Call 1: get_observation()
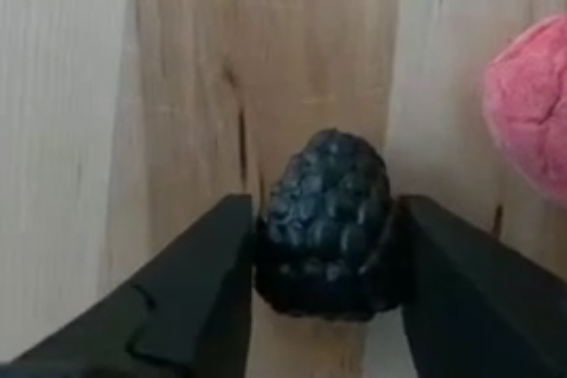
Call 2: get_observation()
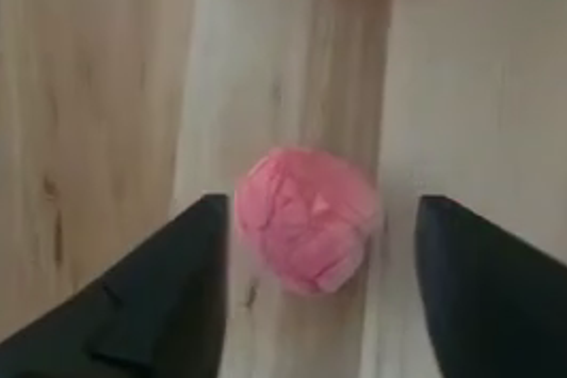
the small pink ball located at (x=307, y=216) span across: 28 mm
